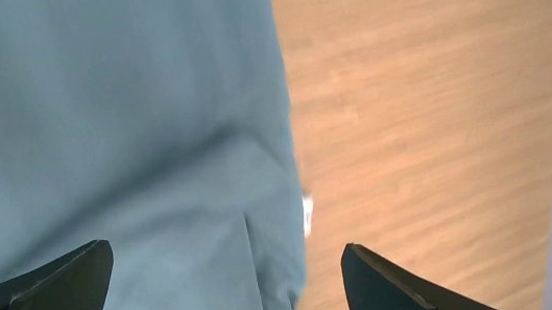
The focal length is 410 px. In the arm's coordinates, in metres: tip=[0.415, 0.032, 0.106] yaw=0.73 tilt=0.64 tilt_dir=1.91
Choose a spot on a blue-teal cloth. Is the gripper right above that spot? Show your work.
Blue-teal cloth: at (89, 96)
Spot straight below the gripper: (184, 192)
Gap right in the image ≈ -0.047 m
Gap up in the image ≈ 0.053 m
Image right, in the arm's axes = (cos(yaw), sin(yaw)) = (cos(0.73), sin(0.73)) = (0.745, 0.667)
Image up, in the arm's axes = (-sin(yaw), cos(yaw)) = (-0.667, 0.745)
Move = gap right × image right + gap up × image up = -0.047 × (0.745, 0.667) + 0.053 × (-0.667, 0.745) = (-0.070, 0.008) m
Target = tip + move = (0.415, 0.032) + (-0.070, 0.008) = (0.345, 0.040) m
Distance to move = √((-0.070)² + 0.008²) = 0.070 m
Lined up (within 0.02 m)? 0.070 ≥ 0.02, so no
